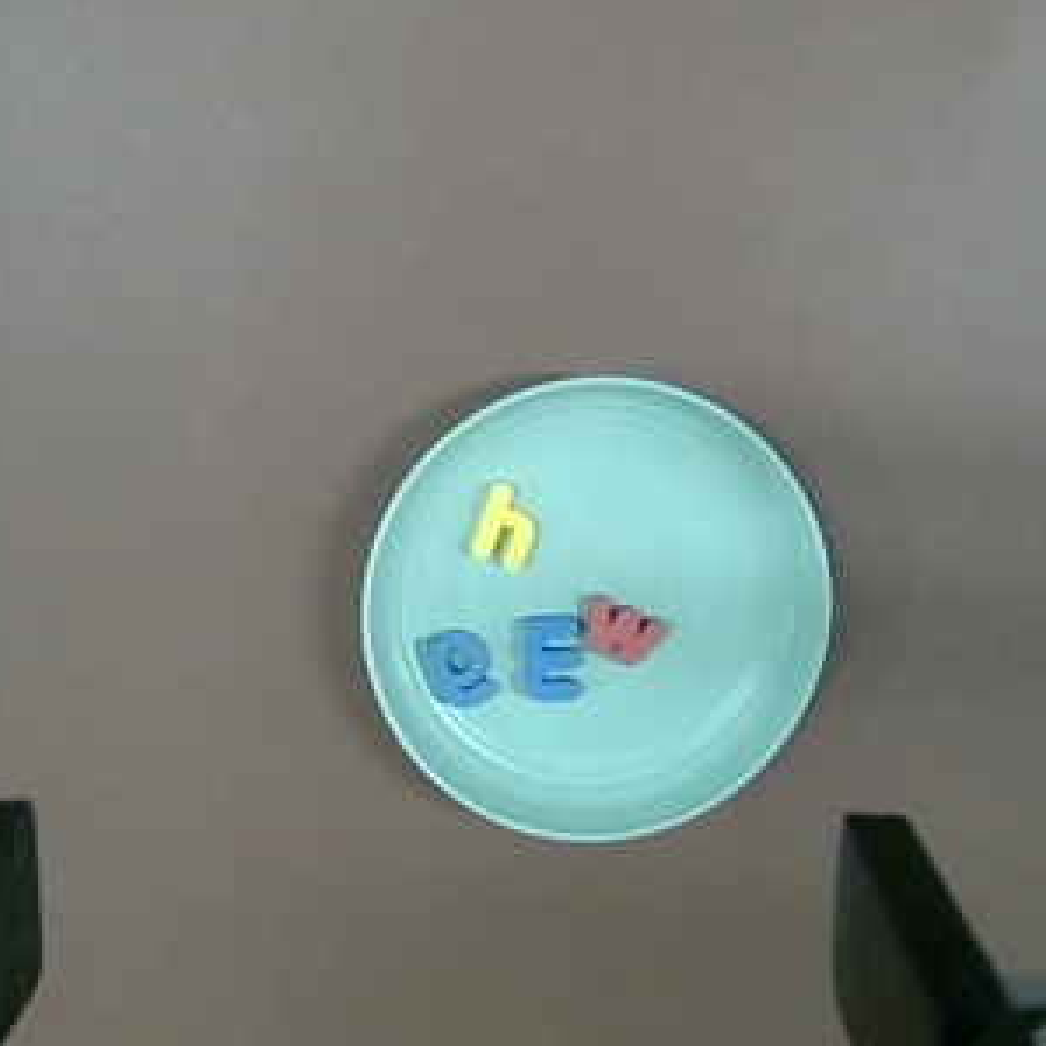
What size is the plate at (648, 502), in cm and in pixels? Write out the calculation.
Actual size ≈ 19.9 cm
Opposite edges: (429, 775), (763, 441)
Apparent size = √((763 - 429)² + (775 - 441)²) = 472 px
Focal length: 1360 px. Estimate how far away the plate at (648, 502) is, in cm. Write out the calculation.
Distance from the camera = focal length · actual size / apparent size = 1360 · 19.9 / 472 = 57.3 cm
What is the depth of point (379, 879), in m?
0.597
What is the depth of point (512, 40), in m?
0.574
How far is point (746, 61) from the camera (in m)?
0.585
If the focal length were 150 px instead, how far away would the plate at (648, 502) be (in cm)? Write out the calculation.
Distance from the camera = focal length · actual size / apparent size = 150 · 19.9 / 472 = 6.3 cm
